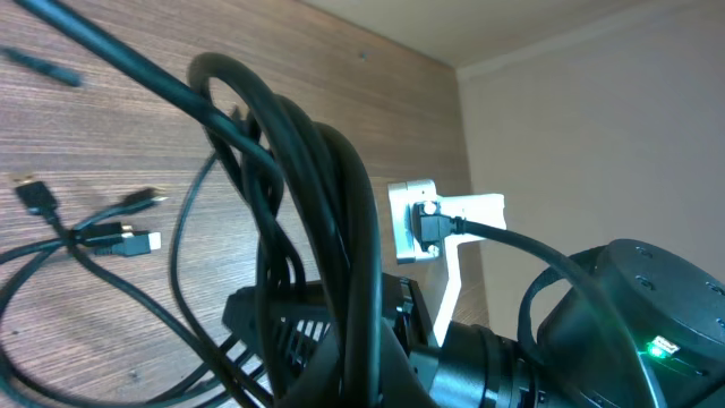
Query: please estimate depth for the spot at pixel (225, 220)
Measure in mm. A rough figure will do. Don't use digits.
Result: three hundred ninety-two millimetres
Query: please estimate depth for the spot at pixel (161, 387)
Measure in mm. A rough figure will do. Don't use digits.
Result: three hundred twenty-eight millimetres
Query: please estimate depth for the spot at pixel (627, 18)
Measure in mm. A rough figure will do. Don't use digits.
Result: six hundred fifty-eight millimetres
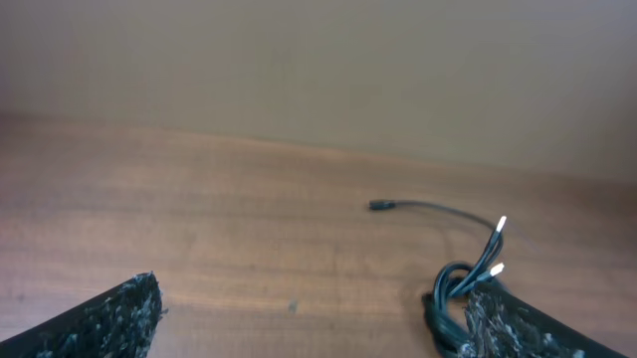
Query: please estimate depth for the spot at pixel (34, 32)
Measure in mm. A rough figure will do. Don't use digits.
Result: five hundred eighteen millimetres
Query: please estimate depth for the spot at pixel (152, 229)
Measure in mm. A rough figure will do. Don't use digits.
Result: three hundred seventy-two millimetres
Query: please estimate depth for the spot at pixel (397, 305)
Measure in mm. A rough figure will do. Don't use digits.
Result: three hundred thirty-four millimetres
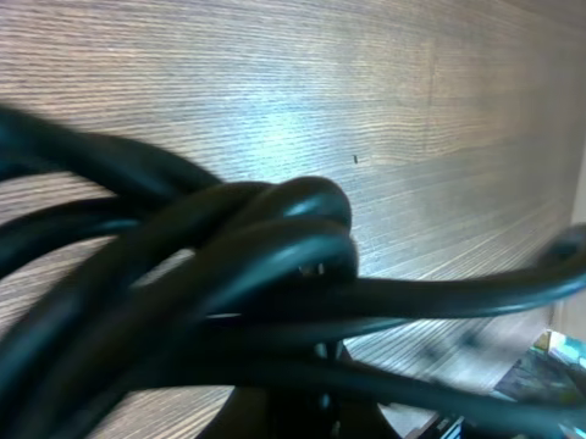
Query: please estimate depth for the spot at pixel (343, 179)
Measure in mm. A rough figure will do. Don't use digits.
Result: two hundred ninety-two millimetres
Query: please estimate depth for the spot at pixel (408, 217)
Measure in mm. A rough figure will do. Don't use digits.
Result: three hundred fifty-six millimetres
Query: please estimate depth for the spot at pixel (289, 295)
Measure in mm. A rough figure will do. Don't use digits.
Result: eighty-three millimetres
